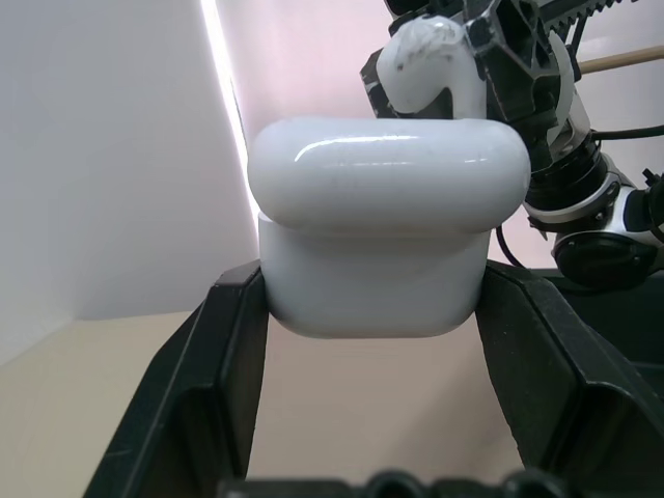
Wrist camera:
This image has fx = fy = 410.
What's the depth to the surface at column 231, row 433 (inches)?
roughly 2.5 inches

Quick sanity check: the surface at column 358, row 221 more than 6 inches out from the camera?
no

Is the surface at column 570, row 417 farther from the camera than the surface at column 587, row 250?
no

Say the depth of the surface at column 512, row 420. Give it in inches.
roughly 3.0 inches

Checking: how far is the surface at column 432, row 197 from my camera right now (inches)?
roughly 2.7 inches

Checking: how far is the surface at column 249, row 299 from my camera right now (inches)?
roughly 3.1 inches

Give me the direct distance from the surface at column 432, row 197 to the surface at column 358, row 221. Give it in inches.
roughly 0.5 inches

